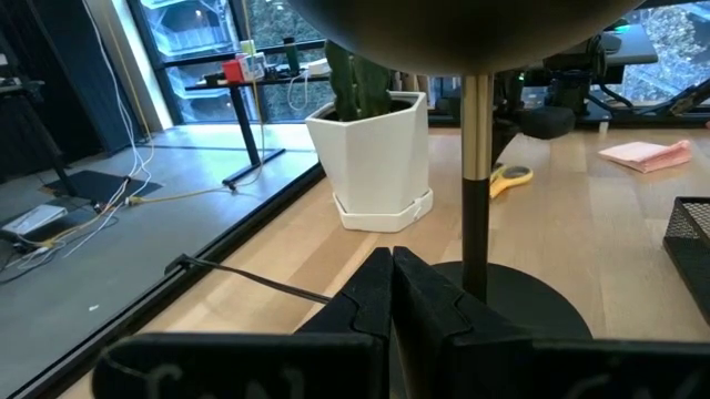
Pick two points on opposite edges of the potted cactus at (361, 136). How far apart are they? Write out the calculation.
Real span ≈ 13.0 cm
Edges: (313, 139), (427, 132)
Span in pixels = √((427 - 313)² + (139 - 132)²) = 114 px
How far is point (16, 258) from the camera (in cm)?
235.3
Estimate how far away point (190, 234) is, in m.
2.335
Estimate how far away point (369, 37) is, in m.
0.134
